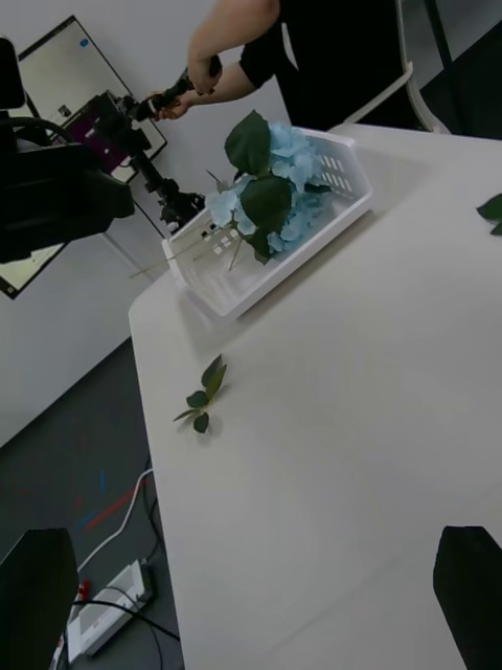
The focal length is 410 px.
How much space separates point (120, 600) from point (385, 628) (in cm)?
135.4

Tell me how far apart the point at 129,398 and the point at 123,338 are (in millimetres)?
577

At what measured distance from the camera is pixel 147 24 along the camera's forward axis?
78.12 inches

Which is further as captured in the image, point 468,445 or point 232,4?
point 232,4

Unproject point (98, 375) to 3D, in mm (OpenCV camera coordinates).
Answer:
(-970, 257, 2713)

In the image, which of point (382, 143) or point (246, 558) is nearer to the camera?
point (246, 558)

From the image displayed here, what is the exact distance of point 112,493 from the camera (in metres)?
1.87

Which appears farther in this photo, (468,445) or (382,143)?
(382,143)

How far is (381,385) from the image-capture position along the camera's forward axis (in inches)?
18.72

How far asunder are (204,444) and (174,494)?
0.258 ft

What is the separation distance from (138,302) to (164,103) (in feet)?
1.76

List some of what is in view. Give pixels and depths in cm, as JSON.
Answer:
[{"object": "blue flowers", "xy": [274, 188], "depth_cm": 68.2}]

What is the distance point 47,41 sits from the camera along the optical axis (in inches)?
69.97

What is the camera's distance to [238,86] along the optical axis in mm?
1182

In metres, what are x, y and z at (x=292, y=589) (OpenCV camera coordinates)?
(0.045, 0.244, 0.392)

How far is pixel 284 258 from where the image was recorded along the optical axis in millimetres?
760

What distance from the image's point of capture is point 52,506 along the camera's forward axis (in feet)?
6.87

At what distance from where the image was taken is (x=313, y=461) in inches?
18.37
